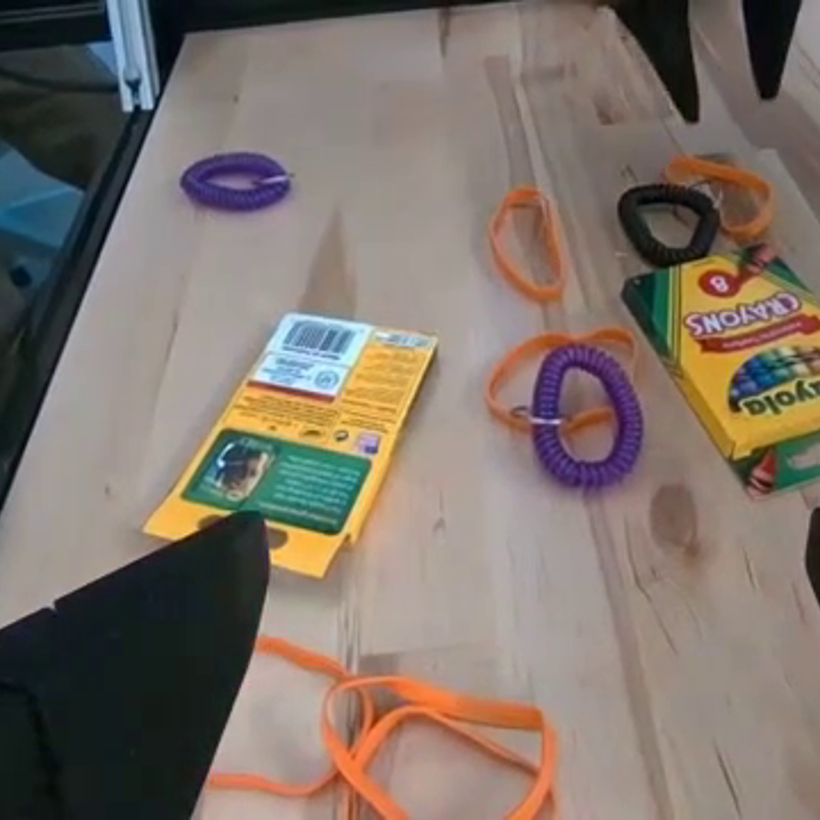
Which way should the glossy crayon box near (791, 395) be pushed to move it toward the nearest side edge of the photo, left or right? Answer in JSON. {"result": "right"}
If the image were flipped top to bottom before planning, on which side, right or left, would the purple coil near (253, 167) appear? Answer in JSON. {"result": "left"}
